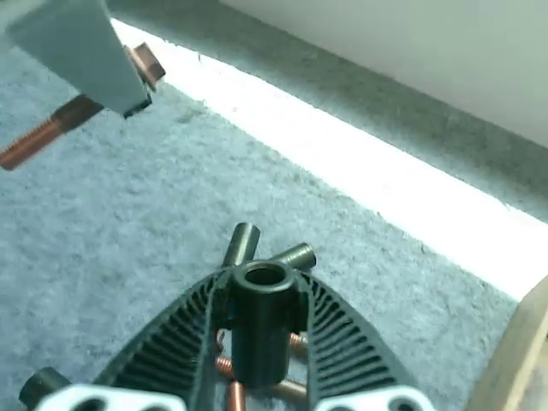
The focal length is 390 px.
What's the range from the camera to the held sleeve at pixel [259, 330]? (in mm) It's about 111 millimeters away.
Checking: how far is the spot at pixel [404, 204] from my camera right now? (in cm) 31.3 centimeters from the camera.
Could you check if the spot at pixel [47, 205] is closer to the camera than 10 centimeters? no
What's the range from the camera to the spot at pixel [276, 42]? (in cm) 47.7 centimeters.
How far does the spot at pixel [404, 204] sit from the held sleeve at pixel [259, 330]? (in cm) roughly 23.0 centimeters
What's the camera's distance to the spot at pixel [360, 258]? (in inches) About 10.6 inches from the camera.
